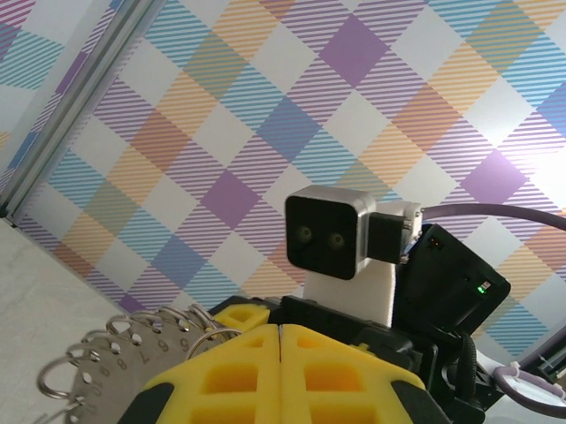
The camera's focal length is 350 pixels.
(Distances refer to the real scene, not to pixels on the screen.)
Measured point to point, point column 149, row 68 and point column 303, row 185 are three hundred sixty-one millimetres apart.
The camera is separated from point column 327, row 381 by seventy-two millimetres.
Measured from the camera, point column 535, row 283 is six hundred eighty millimetres away.
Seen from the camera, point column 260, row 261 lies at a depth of seven hundred eleven millimetres.
